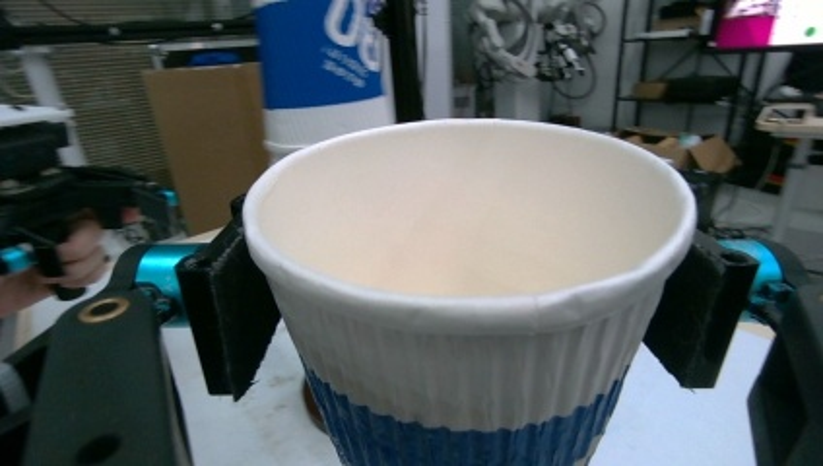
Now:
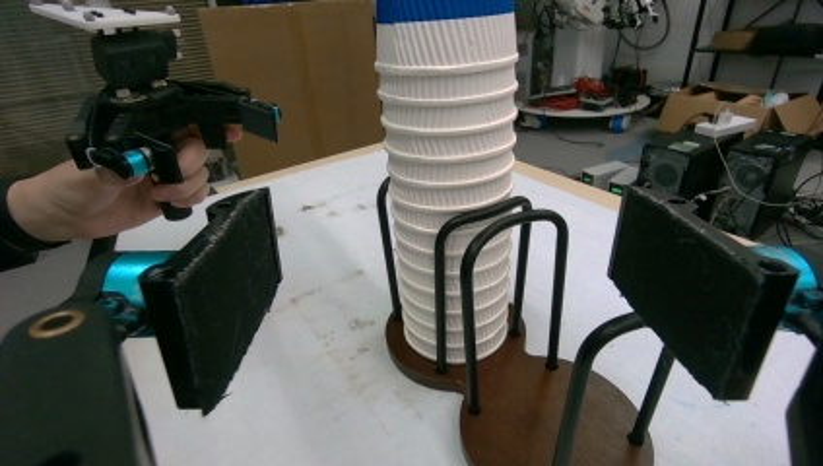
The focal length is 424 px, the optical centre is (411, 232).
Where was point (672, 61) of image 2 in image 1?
[601, 108]
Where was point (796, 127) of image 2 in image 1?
[708, 165]
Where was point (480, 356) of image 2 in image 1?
hidden
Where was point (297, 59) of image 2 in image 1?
[245, 116]
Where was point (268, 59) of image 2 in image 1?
[216, 117]
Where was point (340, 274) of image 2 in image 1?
hidden
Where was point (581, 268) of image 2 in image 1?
hidden
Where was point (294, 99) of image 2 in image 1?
[242, 155]
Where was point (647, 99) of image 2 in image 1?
hidden
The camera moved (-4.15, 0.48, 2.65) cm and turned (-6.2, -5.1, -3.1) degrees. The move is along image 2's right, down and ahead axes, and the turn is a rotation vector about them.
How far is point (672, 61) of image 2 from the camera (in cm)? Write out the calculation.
In image 1: (601, 108)
Lens distortion: small
With the camera's turn undone = (601, 108) rotated by (6.2, 5.1, 3.1) degrees = (665, 62)
Parallax in x = 665 − 672 = -7 px, too small to triangulate
Estimated depth ≈ 305.6 cm
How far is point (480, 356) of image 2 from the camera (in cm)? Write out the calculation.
In image 1: hidden, so can't triangulate
Estimated depth ≈ 29.1 cm
